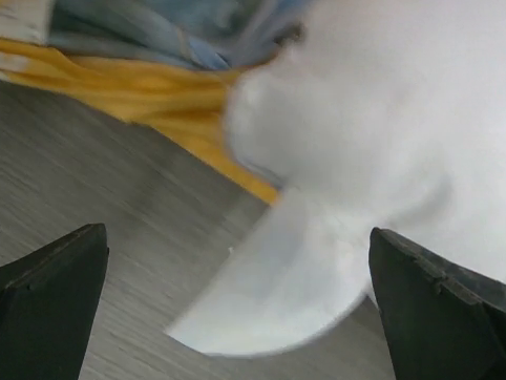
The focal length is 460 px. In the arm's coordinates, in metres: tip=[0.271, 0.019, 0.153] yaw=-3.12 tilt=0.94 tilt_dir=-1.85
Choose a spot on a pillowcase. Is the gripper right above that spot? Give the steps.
Pillowcase: at (146, 88)
Where the gripper would land: (156, 216)
Error right in the picture ≈ -0.008 m
Error up in the picture ≈ 0.072 m
Picture right, in the arm's axes = (cos(yaw), sin(yaw)) = (cos(-3.12), sin(-3.12)) = (-1.000, -0.022)
Picture up, in the arm's axes = (-sin(yaw), cos(yaw)) = (0.022, -1.000)
Move = error right * picture right + error up * picture up = -0.008 * (-1.000, -0.022) + 0.072 * (0.022, -1.000) = (0.010, -0.072) m
Goal = tip + move = (0.271, 0.019) + (0.010, -0.072) = (0.281, -0.053) m
Distance to move = sqrt(0.010^2 + (-0.072)^2) = 0.073 m
Lined up (within 0.02 m)? 0.073 >= 0.02, so no
